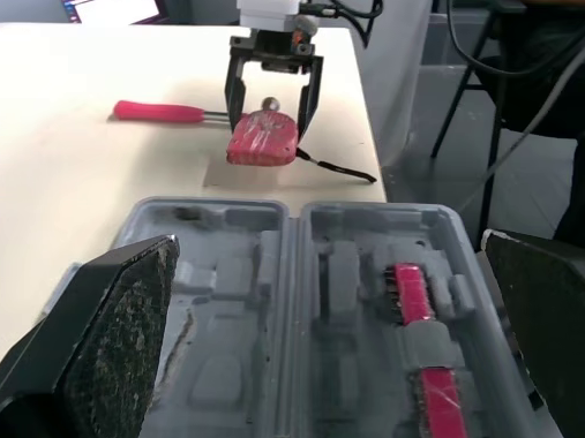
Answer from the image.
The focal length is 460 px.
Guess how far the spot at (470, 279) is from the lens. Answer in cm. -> 29.2
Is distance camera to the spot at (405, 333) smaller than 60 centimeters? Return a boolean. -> True
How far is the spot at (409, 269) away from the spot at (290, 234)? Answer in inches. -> 3.3
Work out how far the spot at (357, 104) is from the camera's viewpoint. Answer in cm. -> 51.1
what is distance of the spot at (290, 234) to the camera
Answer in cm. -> 32.2
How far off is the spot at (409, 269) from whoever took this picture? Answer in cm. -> 29.4
